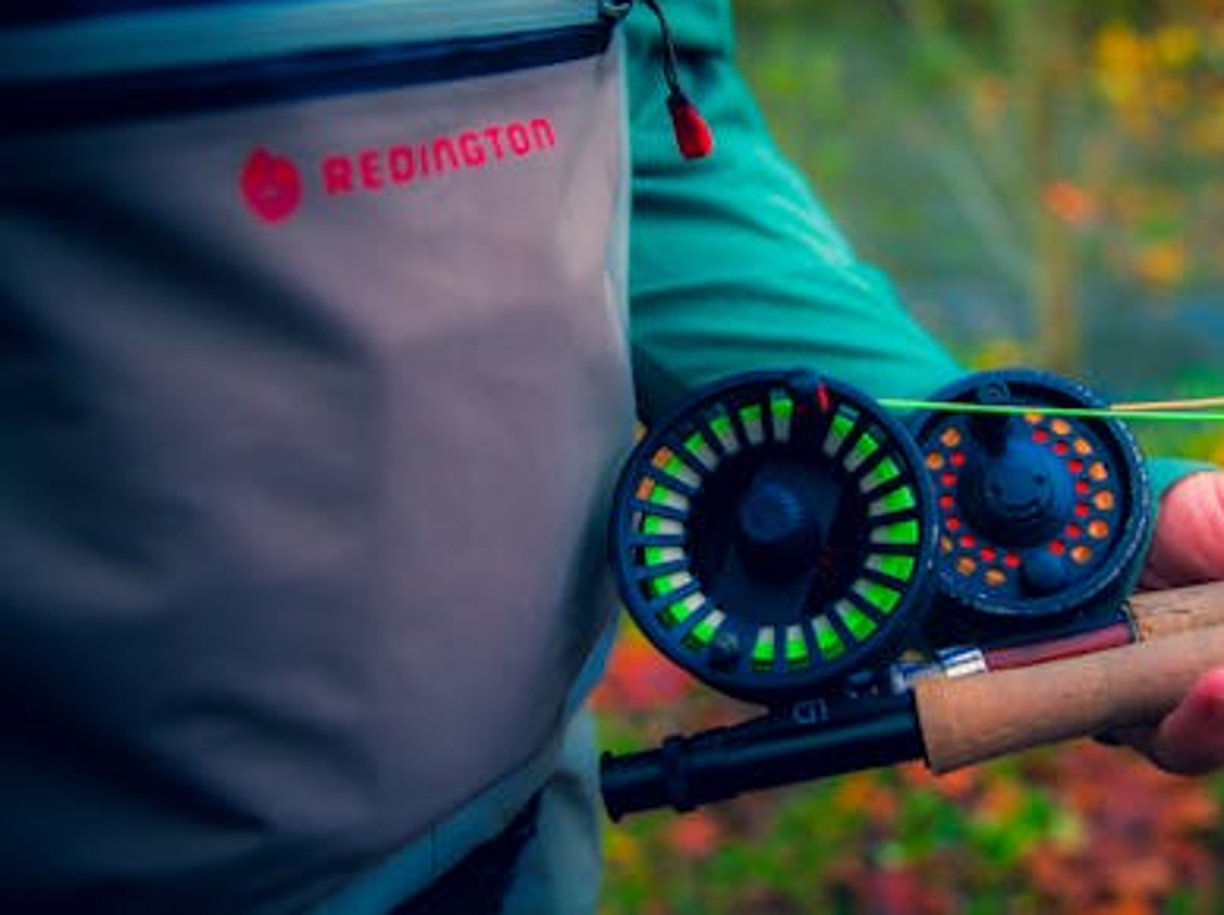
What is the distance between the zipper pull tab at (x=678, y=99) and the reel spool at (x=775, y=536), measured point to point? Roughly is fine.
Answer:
Looks like 13 centimeters.
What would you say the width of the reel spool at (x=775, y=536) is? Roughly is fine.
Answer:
About 9 centimeters across.
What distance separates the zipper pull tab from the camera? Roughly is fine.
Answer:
52 centimeters.
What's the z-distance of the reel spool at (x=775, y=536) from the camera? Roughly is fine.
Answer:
It's roughly 49 centimeters from the lens.
